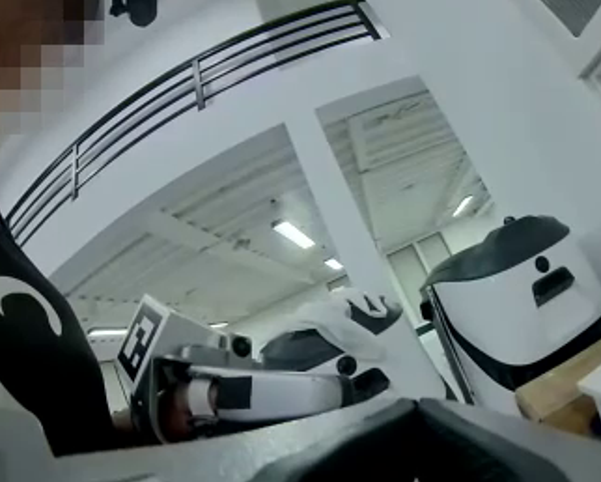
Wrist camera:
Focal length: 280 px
Question: How much more remote from the camera is point (544, 191) than point (463, 307) (cm)? Round it. Digits only.
Answer: 15

Question: What's the camera depth reading for point (415, 133) (cm)? Round it. Digits only.
Answer: 278

Question: At what distance from the camera does point (363, 354) appear (cm)? Round it. Digits only.
Answer: 72

Question: Tell me the distance between the camera and point (542, 404). (Unit: cm) Round it. Digits only.
Answer: 37

Question: Let me know the depth of point (363, 83). (Unit: cm) Round it. Digits only.
Answer: 185

